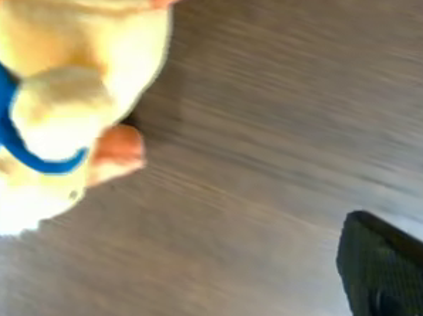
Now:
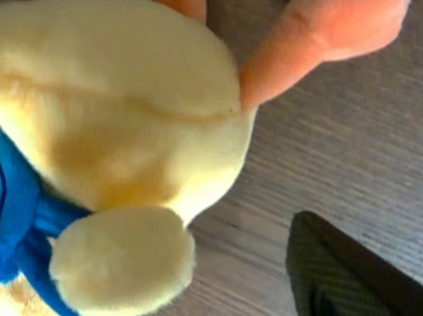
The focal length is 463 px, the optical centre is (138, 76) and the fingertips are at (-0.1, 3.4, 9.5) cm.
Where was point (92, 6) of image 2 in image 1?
out of view
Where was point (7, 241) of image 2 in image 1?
out of view
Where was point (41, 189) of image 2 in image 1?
[7, 77]
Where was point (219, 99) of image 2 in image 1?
out of view
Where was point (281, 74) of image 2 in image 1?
out of view
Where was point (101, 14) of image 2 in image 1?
out of view
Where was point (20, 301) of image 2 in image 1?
[4, 172]
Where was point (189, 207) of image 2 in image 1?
[121, 87]
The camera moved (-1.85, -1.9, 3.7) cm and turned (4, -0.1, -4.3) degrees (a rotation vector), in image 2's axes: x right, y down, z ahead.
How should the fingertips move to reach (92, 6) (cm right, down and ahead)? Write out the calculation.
Match in image 1: out of view, so can't triangulate
Depth ≈ 10.7 cm
Right of the camera = (x − centre x) × depth ÷ focal length = (92 − 138) × 10.7 ÷ 463 = -1.1 cm
Down from the camera = (y − centre y) × depth ÷ focal length = (6 − 76) × 10.7 ÷ 463 = -1.6 cm
Offset = (right, down, depth) − fingertips = (-1.1, -1.6, 10.7) − (-0.1, 3.4, 9.5) = (-1.0, -5.0, 1.2) cm
Is that point where the fingertips would close? no
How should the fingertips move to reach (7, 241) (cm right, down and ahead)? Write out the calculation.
Match in image 1: out of view, so can't triangulate
Depth ≈ 11.0 cm
Right of the camera = (x − centre x) × depth ÷ focal length = (7 − 138) × 11.0 ÷ 463 = -3.1 cm
Down from the camera = (y − centre y) × depth ÷ focal length = (241 − 76) × 11.0 ÷ 463 = 3.9 cm
Offset = (right, down, depth) − fingertips = (-3.1, 3.9, 11.0) − (-0.1, 3.4, 9.5) = (-3.0, 0.5, 1.5) cm
Is that point where the fingertips would close? maybe
